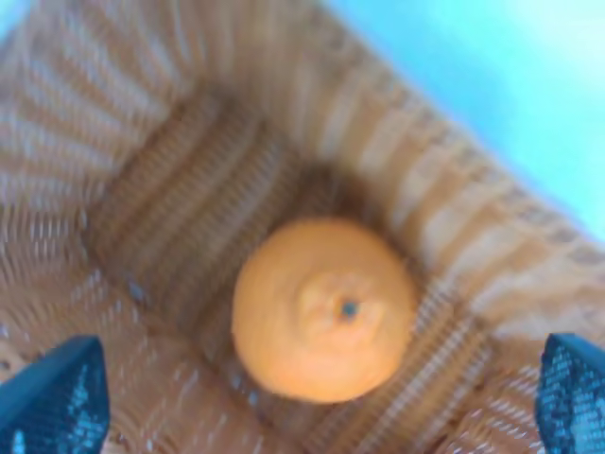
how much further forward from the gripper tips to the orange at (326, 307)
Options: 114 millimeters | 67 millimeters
114 millimeters
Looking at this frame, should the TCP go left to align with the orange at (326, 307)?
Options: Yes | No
No
